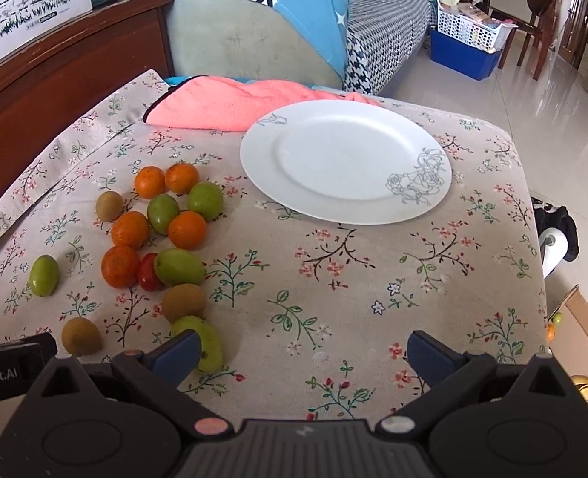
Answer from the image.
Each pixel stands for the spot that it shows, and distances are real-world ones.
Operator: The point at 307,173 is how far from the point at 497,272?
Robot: approximately 0.188 m
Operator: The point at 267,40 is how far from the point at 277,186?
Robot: approximately 0.312 m
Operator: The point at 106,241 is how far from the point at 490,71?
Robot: approximately 1.977 m
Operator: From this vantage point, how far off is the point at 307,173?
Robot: approximately 0.285 m
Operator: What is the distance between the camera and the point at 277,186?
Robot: approximately 0.263 m
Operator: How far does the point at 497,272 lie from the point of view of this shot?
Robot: approximately 0.220 m
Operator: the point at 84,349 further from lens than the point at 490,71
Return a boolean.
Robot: false
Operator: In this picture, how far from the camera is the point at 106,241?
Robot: approximately 0.248 m
